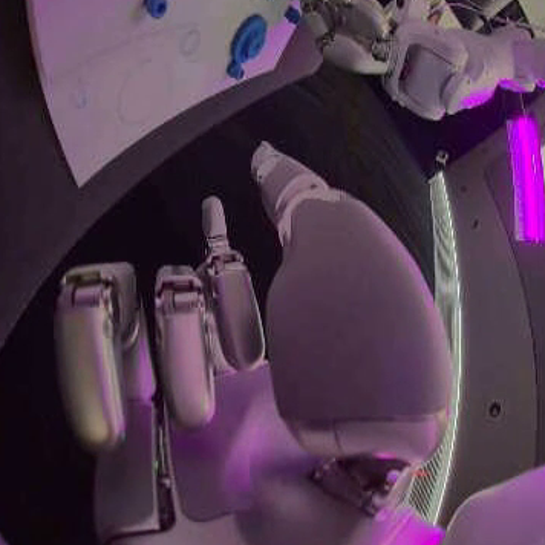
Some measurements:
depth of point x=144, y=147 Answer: 21.9 centimeters
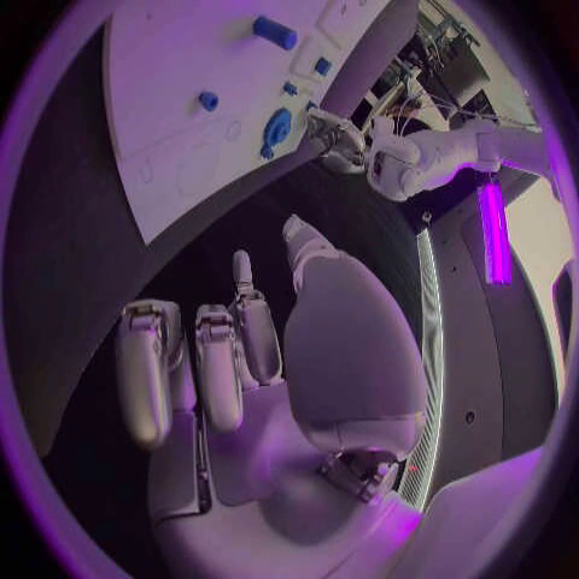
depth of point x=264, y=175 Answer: 36.2 centimeters
